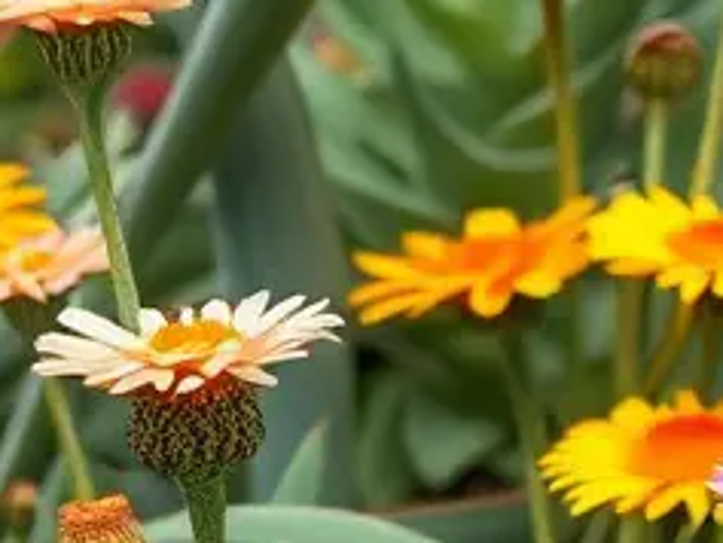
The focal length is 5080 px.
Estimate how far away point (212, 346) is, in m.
0.738
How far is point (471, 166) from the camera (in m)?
1.096
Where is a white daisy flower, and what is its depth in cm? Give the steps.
Position in the image: (184, 346)
Opposite edges: (35, 361), (343, 324)
Size in the image = sqrt((343 - 35)^2 + (361 - 324)^2) = 310 px
Physical size ≈ 4.5 cm
Distance = focal length * physical size / size in the image = 5080 * 4.5 / 310 = 73.7 cm
